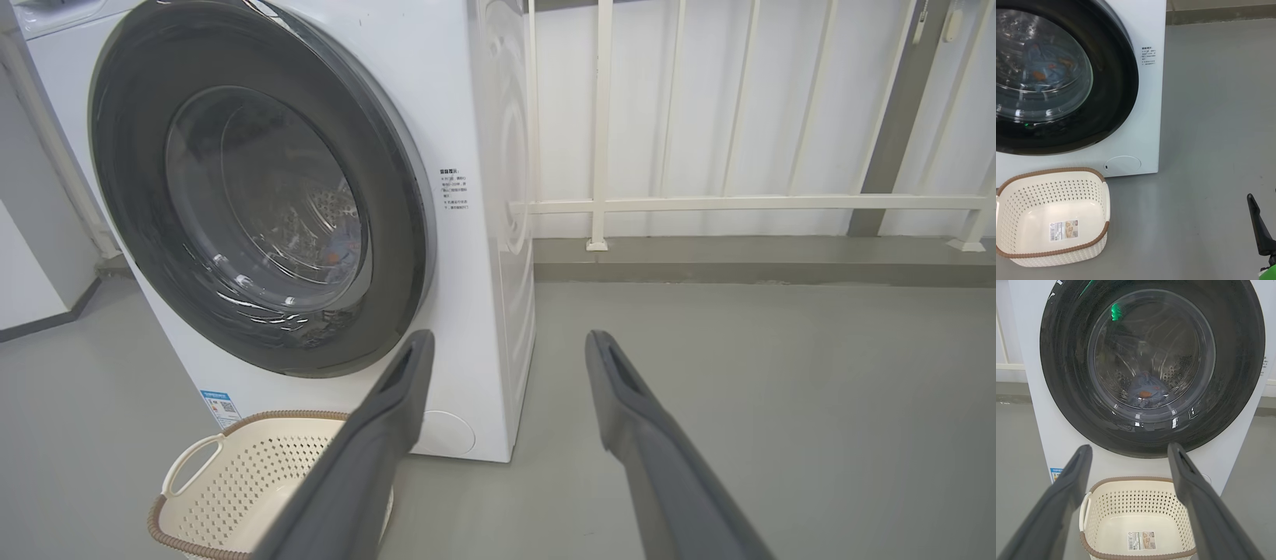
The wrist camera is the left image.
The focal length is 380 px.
Q1. Report the point-to-point distance between the cream basket seen at [234, 482] and the white railing seen at [739, 204]. Answer in inches.
A1. approx. 51.7 inches

Q2. how far is it the surface at [719, 392] to the washing machine seen at [482, 328]
Answer in inches.
A2. approx. 20.7 inches

Q3. Which of these is closer to the viewer: the cream basket seen at [234, 482] or the white railing seen at [739, 204]?
A3. the cream basket

Q4. Between the washing machine seen at [482, 328] and the surface at [567, 74], what's closest to the camera?
A4. the washing machine seen at [482, 328]

